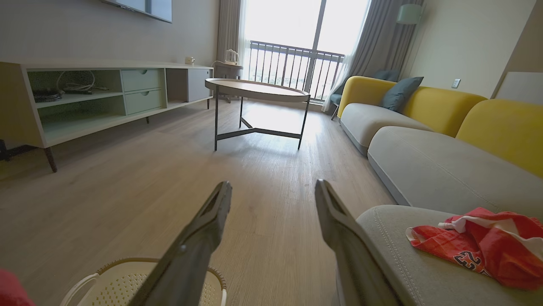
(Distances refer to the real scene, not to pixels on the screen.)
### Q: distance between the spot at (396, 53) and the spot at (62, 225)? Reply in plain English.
Measured in 3D, the distance from the spot at (396, 53) to the spot at (62, 225) is 4.09 metres.

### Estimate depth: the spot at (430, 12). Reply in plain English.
The z-distance from the camera to the spot at (430, 12) is 2.78 metres.

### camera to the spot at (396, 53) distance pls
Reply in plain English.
Looking through the camera, the spot at (396, 53) is about 3.22 metres away.

